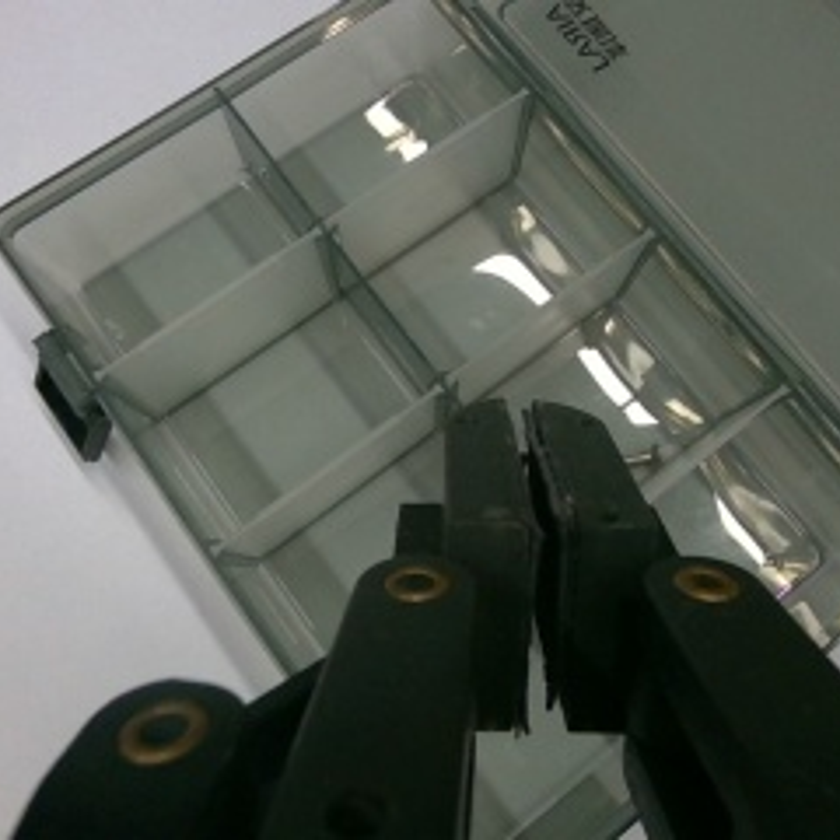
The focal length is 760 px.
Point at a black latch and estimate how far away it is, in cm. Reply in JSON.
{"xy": [61, 379], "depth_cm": 18.5}
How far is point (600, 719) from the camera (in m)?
0.08
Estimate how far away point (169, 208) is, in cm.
21.6
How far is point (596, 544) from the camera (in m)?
0.07
